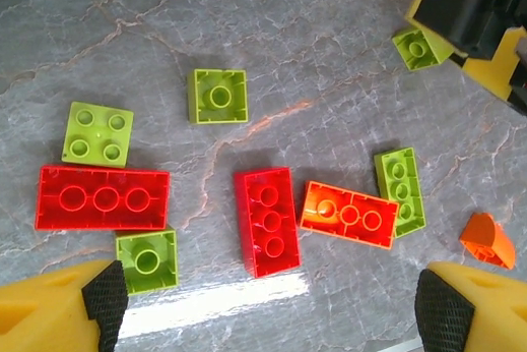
(1) To make the orange wedge bump the long green brick at (400, 185) by a sideways shove, should the shove go rightward or leftward, as the camera sees it?
[a] rightward
[b] leftward
Solution: b
(2) To shift a zoomed-in viewing window from the long green brick at (400, 185) over to the orange wedge, would the window move left or right?
[a] left
[b] right
Solution: b
(3) Ranking the objects by how close they appear to the image's bottom edge, closest first, does the long green brick at (400, 185) rank above the orange wedge?
[a] no
[b] yes
Solution: a
